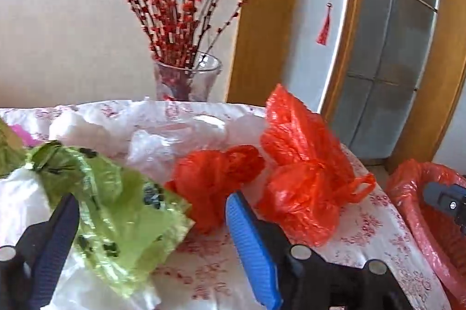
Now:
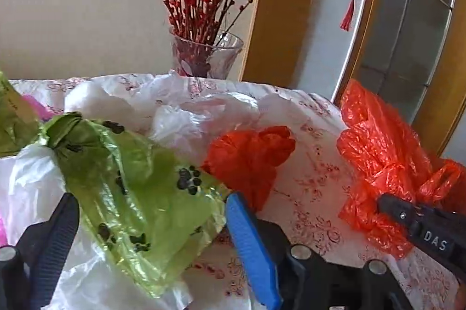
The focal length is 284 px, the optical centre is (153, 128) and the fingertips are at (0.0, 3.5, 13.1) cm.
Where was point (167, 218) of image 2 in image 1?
[134, 229]
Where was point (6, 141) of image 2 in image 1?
out of view
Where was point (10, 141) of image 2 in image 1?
[1, 165]
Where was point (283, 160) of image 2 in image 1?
[251, 176]
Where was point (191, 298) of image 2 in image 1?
[159, 300]
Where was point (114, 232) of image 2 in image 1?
[91, 242]
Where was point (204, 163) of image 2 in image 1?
[170, 181]
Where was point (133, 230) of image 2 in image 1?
[105, 240]
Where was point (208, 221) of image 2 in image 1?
[170, 231]
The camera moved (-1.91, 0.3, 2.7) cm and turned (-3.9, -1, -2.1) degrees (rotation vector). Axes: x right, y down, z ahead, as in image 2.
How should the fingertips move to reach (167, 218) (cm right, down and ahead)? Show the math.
In image 1: (134, 229)
Lens distortion: small
Corrected for the turn = (134, 229) rotated by (3.9, 1, 2.1) degrees = (136, 207)
Parallax in x = 136 - 167 = -31 px
Pixels from centre = 136 - 153 = -17 px
Depth = (focal length * move right - pixels from centre * move ahead) / parallax = (284 * (-1.91) - (-17) * 2.7) / (-31) = (-542.44 - (-45.9)) / (-31) = -496.54 / (-31) = 16.0 cm
Right of the camera: about 0.8 cm
Down from the camera: about 5.3 cm
From the fingertips = (right, down, depth) - fingertips = (0.8, 5.3, 16.0) - (0.0, 3.5, 13.1) = (0.8, 1.8, 2.9) cm
Between the fingers? no
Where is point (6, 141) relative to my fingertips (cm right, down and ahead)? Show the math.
In image 1: out of view, so can't triangulate
Depth by eye: about 16.7 cm
Right of the camera: about -9.6 cm
Down from the camera: about 0.8 cm
From the fingertips = (right, down, depth) - fingertips = (-9.6, 0.8, 16.7) - (0.0, 3.5, 13.1) = (-9.6, -2.7, 3.6) cm
Between the fingers? no
